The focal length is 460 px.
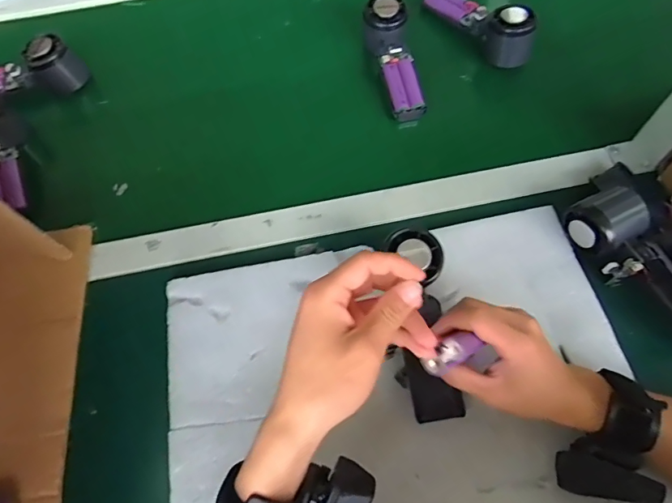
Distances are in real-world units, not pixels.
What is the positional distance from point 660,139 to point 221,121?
52.0cm

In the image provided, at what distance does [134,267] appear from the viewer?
478 millimetres

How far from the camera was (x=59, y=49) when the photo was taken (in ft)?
1.815

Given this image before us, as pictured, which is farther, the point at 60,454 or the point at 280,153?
the point at 280,153

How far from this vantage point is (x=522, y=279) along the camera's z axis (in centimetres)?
44.9

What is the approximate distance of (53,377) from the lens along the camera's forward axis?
1.418ft

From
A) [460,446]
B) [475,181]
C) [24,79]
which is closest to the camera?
[460,446]

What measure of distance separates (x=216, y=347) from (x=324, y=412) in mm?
200

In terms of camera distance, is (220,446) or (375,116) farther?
(375,116)

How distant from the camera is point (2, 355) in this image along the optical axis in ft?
1.457

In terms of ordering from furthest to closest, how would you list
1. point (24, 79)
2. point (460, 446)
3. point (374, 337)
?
1. point (24, 79)
2. point (460, 446)
3. point (374, 337)

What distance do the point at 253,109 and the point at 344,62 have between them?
139 mm

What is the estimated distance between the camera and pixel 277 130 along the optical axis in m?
0.634

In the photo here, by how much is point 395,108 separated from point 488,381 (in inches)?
13.22

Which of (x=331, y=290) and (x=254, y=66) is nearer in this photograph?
(x=331, y=290)

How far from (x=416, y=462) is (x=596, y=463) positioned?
136mm

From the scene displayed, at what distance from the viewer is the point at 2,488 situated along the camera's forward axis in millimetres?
386

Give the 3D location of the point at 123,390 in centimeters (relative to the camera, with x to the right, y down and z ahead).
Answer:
(-19.5, 12.7, 42.4)

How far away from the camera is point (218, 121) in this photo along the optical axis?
0.624 metres

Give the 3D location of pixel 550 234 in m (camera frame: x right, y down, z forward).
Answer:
(0.216, -0.017, 0.458)

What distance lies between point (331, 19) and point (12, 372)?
558 millimetres

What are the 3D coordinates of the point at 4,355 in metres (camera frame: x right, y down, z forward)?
(-0.318, 0.100, 0.444)

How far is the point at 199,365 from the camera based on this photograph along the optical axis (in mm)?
425
